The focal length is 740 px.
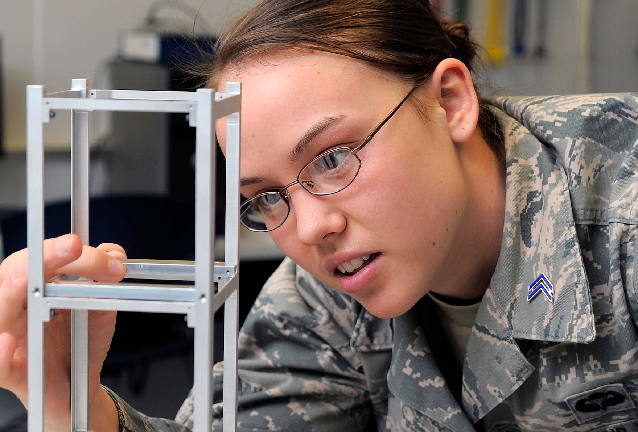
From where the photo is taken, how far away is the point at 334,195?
2.82 ft

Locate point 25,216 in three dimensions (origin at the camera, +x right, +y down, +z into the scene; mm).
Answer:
(-805, 0, 2008)

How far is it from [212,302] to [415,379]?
0.52m

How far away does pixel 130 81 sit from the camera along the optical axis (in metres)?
2.69

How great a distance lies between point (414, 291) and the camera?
0.91 metres

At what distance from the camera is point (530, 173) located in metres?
1.01

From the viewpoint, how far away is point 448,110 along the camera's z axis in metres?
0.99

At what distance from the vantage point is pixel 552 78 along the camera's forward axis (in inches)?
140

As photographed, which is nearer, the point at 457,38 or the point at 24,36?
the point at 457,38

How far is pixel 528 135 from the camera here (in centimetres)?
104

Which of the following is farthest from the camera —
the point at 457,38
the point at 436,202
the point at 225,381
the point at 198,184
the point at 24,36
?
the point at 24,36

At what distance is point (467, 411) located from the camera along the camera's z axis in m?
1.05

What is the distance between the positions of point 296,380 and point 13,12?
7.65ft

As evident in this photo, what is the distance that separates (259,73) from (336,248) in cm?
23

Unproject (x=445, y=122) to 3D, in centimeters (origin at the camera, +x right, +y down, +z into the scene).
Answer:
(16, -12, 96)

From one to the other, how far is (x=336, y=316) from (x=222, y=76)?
0.41 m

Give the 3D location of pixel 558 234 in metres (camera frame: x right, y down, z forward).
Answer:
(0.31, 0.02, 0.96)

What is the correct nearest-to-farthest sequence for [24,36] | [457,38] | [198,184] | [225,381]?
1. [198,184]
2. [225,381]
3. [457,38]
4. [24,36]

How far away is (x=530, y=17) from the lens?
3515mm

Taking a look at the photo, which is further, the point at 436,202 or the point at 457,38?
the point at 457,38

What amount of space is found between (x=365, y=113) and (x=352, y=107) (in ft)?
0.06

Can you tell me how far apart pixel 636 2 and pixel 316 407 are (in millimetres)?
3171

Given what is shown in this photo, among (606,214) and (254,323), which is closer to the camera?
(606,214)
